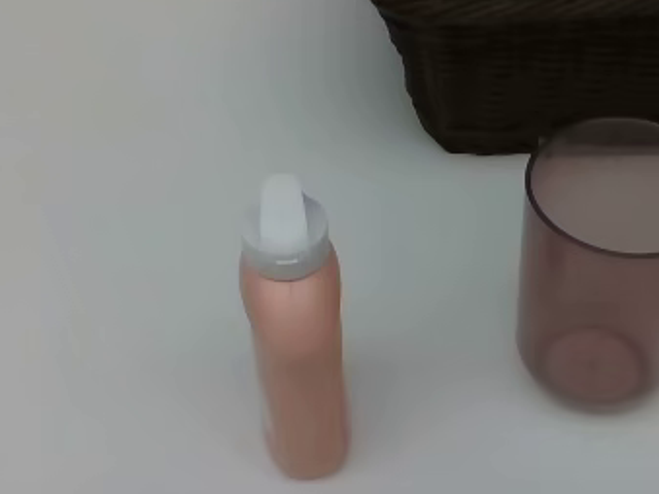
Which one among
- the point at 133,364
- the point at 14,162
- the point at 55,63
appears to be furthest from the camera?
the point at 55,63

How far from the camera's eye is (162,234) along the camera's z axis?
53.0cm

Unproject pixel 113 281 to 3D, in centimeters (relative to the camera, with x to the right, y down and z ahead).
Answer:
(-9.2, 1.5, 51.2)

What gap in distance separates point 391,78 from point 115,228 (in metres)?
0.16

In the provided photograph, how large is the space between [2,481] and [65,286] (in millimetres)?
96

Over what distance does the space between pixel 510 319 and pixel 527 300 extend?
0.178 ft

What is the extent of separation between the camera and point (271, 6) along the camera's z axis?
2.103ft

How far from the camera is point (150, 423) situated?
0.46 meters

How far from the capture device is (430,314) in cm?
49.0

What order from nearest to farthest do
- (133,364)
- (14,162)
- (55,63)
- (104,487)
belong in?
(104,487) → (133,364) → (14,162) → (55,63)

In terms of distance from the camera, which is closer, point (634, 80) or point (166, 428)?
point (166, 428)

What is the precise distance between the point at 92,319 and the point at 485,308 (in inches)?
6.42

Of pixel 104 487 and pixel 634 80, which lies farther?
pixel 634 80

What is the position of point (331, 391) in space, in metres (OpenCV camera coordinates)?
(0.001, 0.050, 0.409)

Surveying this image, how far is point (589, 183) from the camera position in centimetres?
43.1

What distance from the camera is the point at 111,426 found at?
46.0cm

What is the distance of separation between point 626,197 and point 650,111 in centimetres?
10.6

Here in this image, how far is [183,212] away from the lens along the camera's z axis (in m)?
0.54

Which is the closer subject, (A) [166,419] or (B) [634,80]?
(A) [166,419]

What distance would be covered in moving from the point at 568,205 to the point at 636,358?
62 millimetres

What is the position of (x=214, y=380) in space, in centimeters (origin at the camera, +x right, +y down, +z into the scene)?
(-4.6, 5.3, 47.3)

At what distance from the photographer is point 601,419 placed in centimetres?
45.0

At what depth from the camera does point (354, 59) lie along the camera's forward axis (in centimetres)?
60.7
